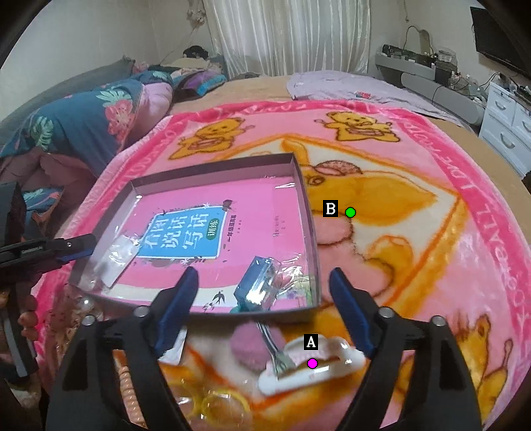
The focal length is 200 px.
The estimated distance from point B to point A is 18 cm.
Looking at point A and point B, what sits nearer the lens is point A.
